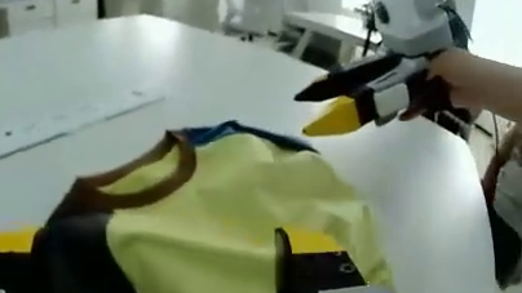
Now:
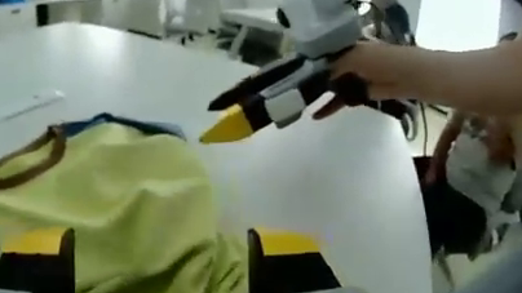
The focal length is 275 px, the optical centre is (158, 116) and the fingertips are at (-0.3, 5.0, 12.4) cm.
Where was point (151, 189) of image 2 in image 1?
[334, 212]
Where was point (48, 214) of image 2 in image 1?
[210, 243]
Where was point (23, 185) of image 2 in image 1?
[157, 204]
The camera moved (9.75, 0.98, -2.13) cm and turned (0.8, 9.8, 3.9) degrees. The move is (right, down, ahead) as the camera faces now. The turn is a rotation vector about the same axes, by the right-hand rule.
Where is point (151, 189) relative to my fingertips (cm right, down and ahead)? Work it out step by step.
Same point in image 1: (334, 212)
Lens distortion: too large to triangulate
Estimated depth ≈ 17.0 cm
Right of the camera = (x - centre x) · depth / focal length = (151 - 158) · 17.0 / 275 = -0.4 cm
Down from the camera = (y - centre y) · depth / focal length = (189 - 116) · 17.0 / 275 = 4.5 cm
Offset = (right, down, depth) - fingertips = (-0.4, 4.5, 17.0) - (-0.3, 5.0, 12.4) = (-0.1, -0.5, 4.6) cm
Between the fingers? no
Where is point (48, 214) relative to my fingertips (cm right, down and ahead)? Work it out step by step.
Same point in image 1: (210, 243)
Lens distortion: too large to triangulate
Estimated depth ≈ 17.6 cm
Right of the camera ≈ -7.9 cm
Down from the camera ≈ 7.0 cm
Offset = (right, down, depth) - fingertips = (-7.9, 7.0, 17.6) - (-0.3, 5.0, 12.4) = (-7.6, 2.0, 5.2) cm
Between the fingers? no
